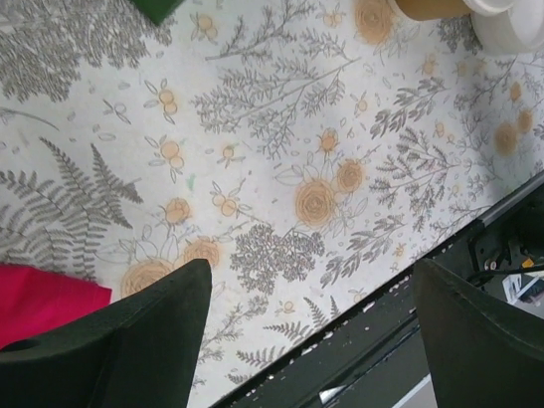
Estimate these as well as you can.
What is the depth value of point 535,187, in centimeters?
49.2
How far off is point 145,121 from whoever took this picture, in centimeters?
30.5
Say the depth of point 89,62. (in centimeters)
28.7
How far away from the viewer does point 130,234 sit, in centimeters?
30.9
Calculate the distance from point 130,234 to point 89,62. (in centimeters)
11.5
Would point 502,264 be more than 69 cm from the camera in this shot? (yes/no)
No.
